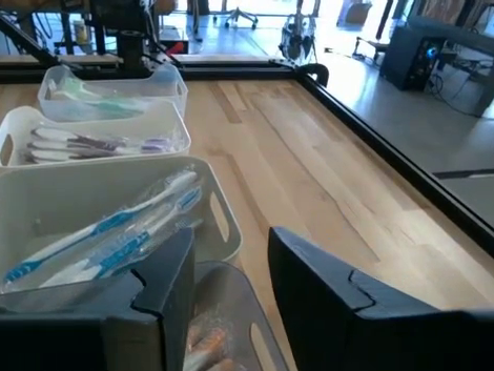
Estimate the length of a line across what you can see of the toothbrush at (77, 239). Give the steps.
True span ≈ 17.9 cm
Endpoints: (5, 280), (194, 173)
Span in pixels = √((194 − 5)² + (280 − 173)²) = 217 px
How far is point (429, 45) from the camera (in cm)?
293.7
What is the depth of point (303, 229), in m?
0.383
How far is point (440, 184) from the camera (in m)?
0.441
